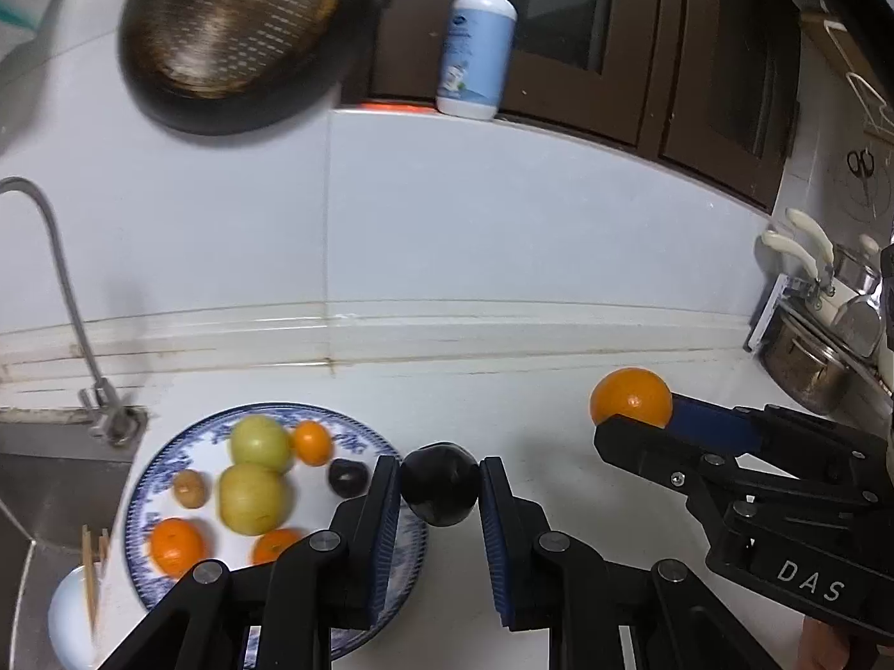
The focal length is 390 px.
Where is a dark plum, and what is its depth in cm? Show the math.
Position in the image: (442, 484)
Edges: (433, 443), (448, 526)
Size in the image = sqrt((448 - 433)**2 + (526 - 443)**2) = 84 px
Physical size ~ 2.6 cm
Depth = focal length * physical size / size in the image = 390 * 2.6 / 84 = 12.1 cm
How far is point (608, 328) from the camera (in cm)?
46.1
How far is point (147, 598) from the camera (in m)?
0.158
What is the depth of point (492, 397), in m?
0.385
